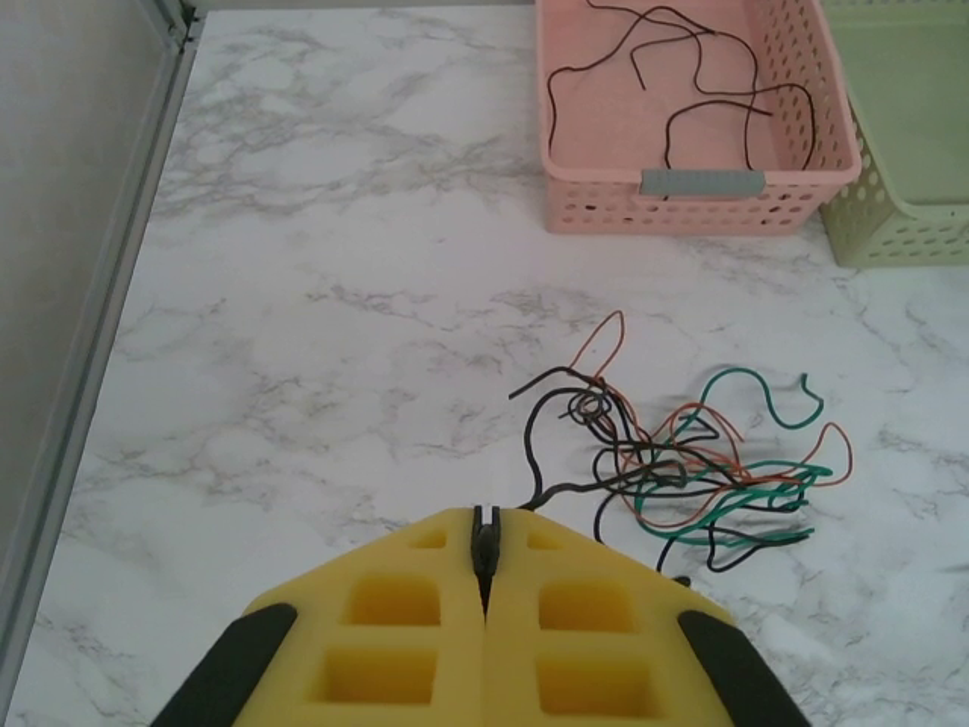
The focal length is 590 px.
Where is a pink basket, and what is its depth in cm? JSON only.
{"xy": [610, 182], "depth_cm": 38.6}
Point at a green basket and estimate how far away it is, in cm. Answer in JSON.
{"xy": [903, 215], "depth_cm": 37.2}
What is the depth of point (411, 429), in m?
0.404
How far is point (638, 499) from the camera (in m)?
0.380
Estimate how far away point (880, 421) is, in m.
0.397
